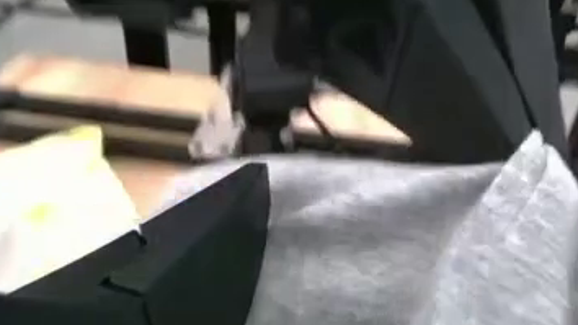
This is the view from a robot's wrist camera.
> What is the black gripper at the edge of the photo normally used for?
It is used for grasping and holding objects.
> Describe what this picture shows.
A close, blurry view shows black gripper fingers at a piece of light grey fabric, with dark equipment and light wood-coloured surfaces in the background.
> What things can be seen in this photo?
A light grey cloth, black gripper parts, a bright white and yellow item at the left, and blurry wooden and black structures behind.
